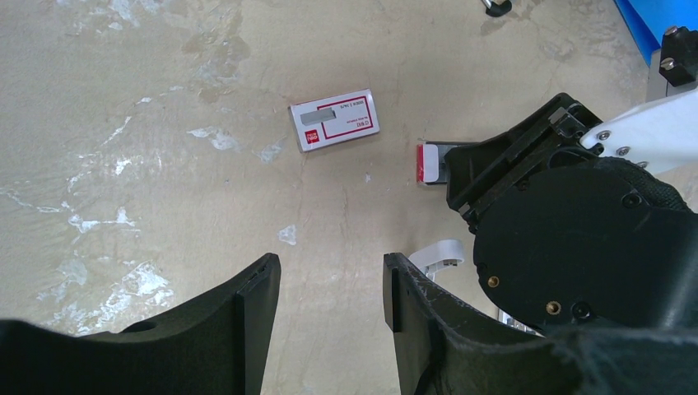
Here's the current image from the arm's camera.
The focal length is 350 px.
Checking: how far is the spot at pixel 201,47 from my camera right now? 265 millimeters.
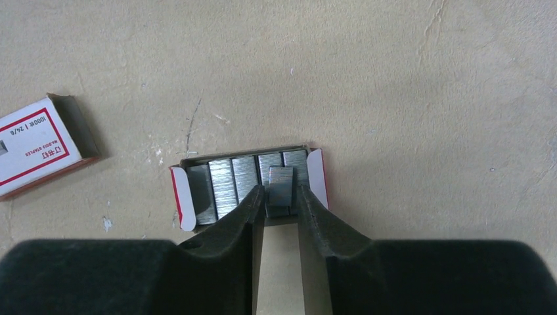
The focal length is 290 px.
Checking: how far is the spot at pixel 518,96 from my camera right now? 155 millimeters.
